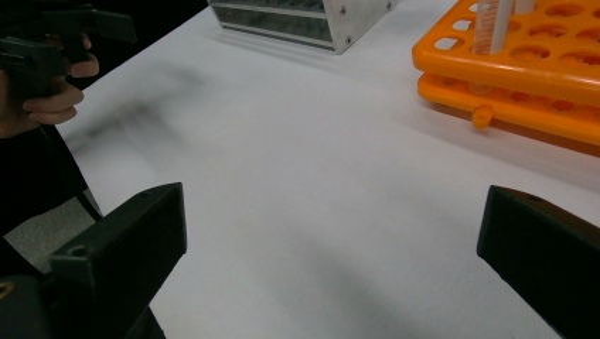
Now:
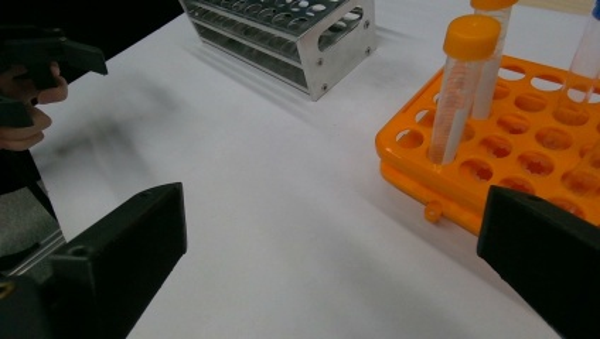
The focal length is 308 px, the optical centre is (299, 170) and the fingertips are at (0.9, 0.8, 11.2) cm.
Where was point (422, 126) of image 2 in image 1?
[462, 31]
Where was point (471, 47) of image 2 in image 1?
out of view
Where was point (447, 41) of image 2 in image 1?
out of view
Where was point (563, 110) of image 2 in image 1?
out of view
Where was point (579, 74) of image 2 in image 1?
out of view
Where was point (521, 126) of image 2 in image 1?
[574, 12]
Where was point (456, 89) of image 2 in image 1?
out of view
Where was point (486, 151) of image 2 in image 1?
[537, 37]
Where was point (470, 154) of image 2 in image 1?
[520, 42]
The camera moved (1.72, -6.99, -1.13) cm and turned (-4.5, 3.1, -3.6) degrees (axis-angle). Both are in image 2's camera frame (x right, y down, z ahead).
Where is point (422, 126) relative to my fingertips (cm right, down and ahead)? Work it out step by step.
Same point in image 1: (462, 31)
Lens distortion: small
Without the rotation = (462, 31) rotated by (4.5, -3.1, 3.6) degrees = (456, 15)
Disparity in y = 15 - 126 = -111 px
Pixels from centre = 15 - 170 = -155 px
Depth = (focal length * move down - pixels from centre * move ahead) / disparity = (308 * (-6.99) - (-155) * (-1.13)) / (-111) = (-2152.92 - 175.15) / (-111) = -2328.07 / (-111) = 21.0 cm
Right of the camera = (x - centre x) * depth / focal length = (422 - 299) * 21.0 / 308 = 8.4 cm
Down from the camera = (y - centre y) * depth / focal length = (126 - 170) * 21.0 / 308 = -3.0 cm
From the fingertips = (right, down, depth) - fingertips = (8.4, -3.0, 21.0) - (0.9, 0.8, 11.2) = (7.5, -3.8, 9.8) cm
Would closing now pinch that exact spot? no
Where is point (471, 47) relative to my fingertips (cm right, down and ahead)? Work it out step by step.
Same point in image 1: out of view, so can't triangulate
Depth ≈ 12.9 cm
Right of the camera = (x - centre x) * depth / focal length = (471 - 299) * 12.9 / 308 = 7.2 cm
Down from the camera = (y - centre y) * depth / focal length = (47 - 170) * 12.9 / 308 = -5.2 cm
From the fingertips = (right, down, depth) - fingertips = (7.2, -5.2, 12.9) - (0.9, 0.8, 11.2) = (6.3, -6.0, 1.7) cm
Would closing now pinch that exact spot? no
